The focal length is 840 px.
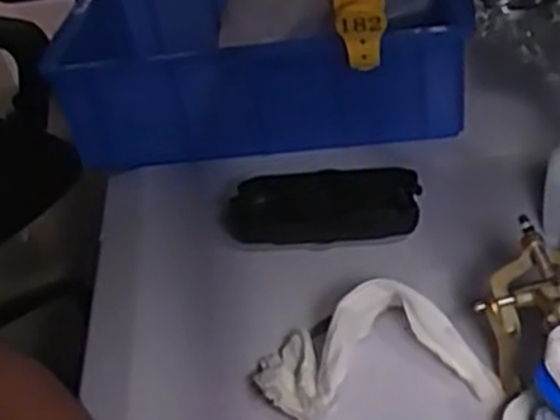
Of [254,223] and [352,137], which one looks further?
[352,137]

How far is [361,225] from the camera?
0.502 m

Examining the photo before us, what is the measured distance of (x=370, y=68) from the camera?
55.9cm

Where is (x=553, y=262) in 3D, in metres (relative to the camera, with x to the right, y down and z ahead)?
(0.127, 0.025, 0.388)

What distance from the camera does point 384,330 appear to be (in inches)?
17.12

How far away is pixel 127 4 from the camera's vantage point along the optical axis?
0.727 meters

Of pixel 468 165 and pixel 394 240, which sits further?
pixel 468 165

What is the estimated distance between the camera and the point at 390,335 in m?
0.431

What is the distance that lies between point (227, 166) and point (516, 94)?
0.223 meters

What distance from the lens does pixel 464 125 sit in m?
0.585

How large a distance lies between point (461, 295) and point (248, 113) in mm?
209

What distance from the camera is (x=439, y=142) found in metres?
0.585

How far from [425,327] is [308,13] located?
236 millimetres

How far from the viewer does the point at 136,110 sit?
1.946 feet

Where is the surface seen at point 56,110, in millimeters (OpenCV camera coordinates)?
(-341, -152, 1315)

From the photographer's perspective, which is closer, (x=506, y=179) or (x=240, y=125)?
(x=506, y=179)

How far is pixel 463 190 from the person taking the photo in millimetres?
538

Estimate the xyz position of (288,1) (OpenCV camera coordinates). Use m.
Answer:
(0.005, -0.133, 0.541)

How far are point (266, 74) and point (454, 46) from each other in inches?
4.93

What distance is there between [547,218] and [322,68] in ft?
0.593

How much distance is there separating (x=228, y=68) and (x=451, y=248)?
193mm
